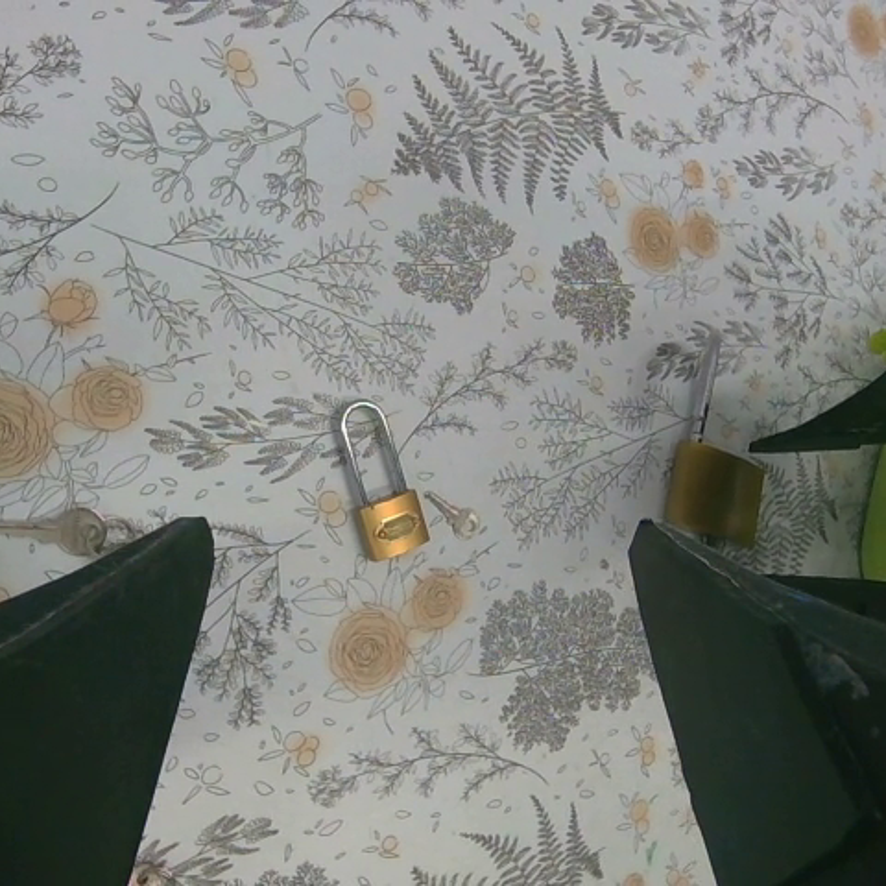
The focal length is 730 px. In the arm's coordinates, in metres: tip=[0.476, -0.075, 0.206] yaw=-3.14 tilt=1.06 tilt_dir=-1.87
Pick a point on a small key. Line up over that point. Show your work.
Small key: pixel (76, 530)
Spot straight below the gripper: (223, 530)
Error right in the image ≈ -0.058 m
Error up in the image ≈ -0.001 m
Image right, in the arm's axes = (cos(yaw), sin(yaw)) = (cos(-3.14), sin(-3.14)) = (-1.000, -0.002)
Image up, in the arm's axes = (-sin(yaw), cos(yaw)) = (0.002, -1.000)
Move = error right × image right + error up × image up = -0.058 × (-1.000, -0.002) + (-0.001) × (0.002, -1.000) = (0.058, 0.001) m
Target = tip + move = (0.476, -0.075) + (0.058, 0.001) = (0.534, -0.074) m
Distance to move = √(0.058² + 0.001²) = 0.058 m
Lined up before moving (within 0.02 m)? 0.058 ≥ 0.02, so no
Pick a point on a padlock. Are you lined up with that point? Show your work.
Padlock: pixel (392, 521)
Spot straight below the gripper: (223, 530)
Error right in the image ≈ 0.073 m
Error up in the image ≈ 0.005 m
Image right, in the arm's axes = (cos(yaw), sin(yaw)) = (cos(-3.14), sin(-3.14)) = (-1.000, -0.002)
Image up, in the arm's axes = (-sin(yaw), cos(yaw)) = (0.002, -1.000)
Move = error right × image right + error up × image up = 0.073 × (-1.000, -0.002) + 0.005 × (0.002, -1.000) = (-0.073, -0.005) m
Target = tip + move = (0.476, -0.075) + (-0.073, -0.005) = (0.403, -0.080) m
Distance to move = √((-0.073)² + (-0.005)²) = 0.073 m
Lined up (within 0.02 m)? 0.073 ≥ 0.02, so no
